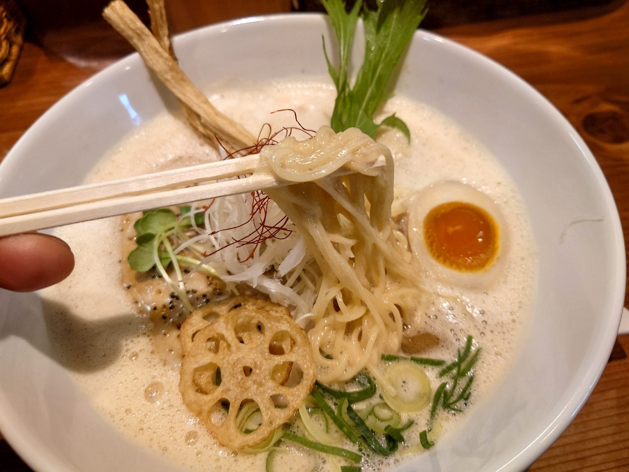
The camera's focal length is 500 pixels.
How far does the sliced green onion at [323, 447] extend at its longest? 2.9 centimetres
the depth at the orange egg yolk? 22.0 centimetres
Teleop here, how wide is the fried lotus root chip at [245, 367] so I can set the jaws? 5.5 centimetres
Set the gripper width for the soft-boiled egg half: how wide is it? 4.1 centimetres
Tell me the width of the orange egg yolk in the real world. 2.9 centimetres
